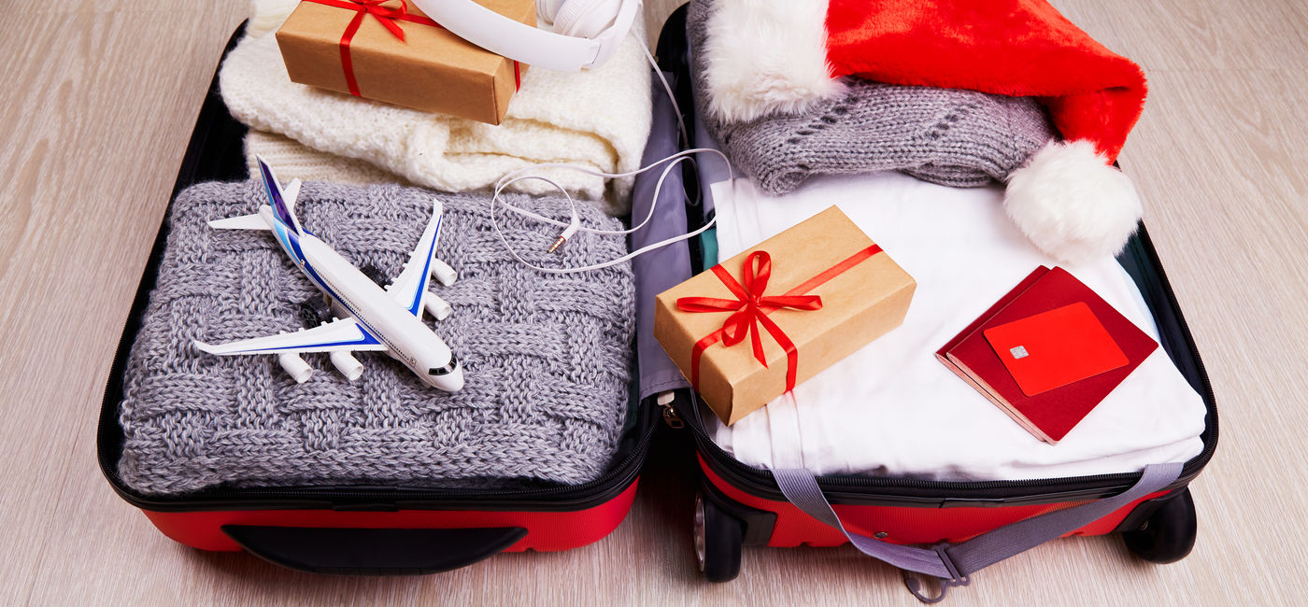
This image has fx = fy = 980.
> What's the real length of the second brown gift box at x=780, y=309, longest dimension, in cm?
16.8 centimeters
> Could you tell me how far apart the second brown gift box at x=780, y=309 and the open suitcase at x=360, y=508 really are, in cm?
33.1 centimeters
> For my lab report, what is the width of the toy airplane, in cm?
20.4 centimeters
